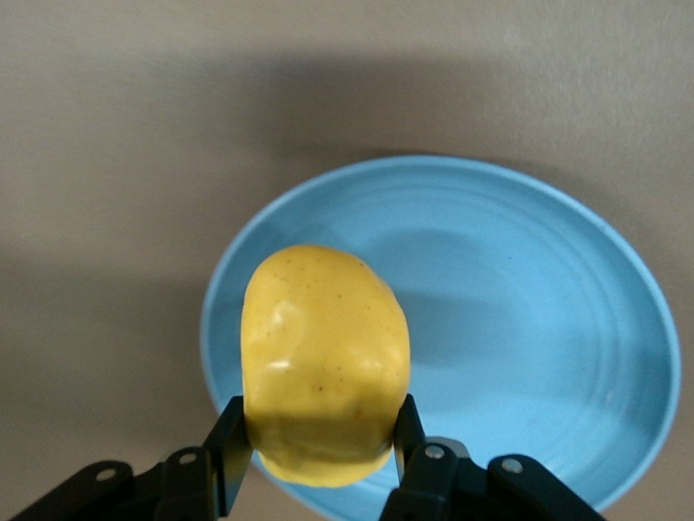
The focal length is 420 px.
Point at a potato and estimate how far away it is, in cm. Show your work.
Location: (325, 364)
Edges: (325, 248), (325, 486)
Size in pixels = 486 − 248 = 238 px
Physical size ≈ 8.4 cm
Distance = focal length × physical size / size in pixels = 420 × 8.4 / 238 = 14.8 cm
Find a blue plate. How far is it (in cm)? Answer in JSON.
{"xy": [522, 348], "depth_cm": 18.3}
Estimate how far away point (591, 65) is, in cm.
14.2
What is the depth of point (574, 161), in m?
0.154
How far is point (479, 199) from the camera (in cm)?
16.2
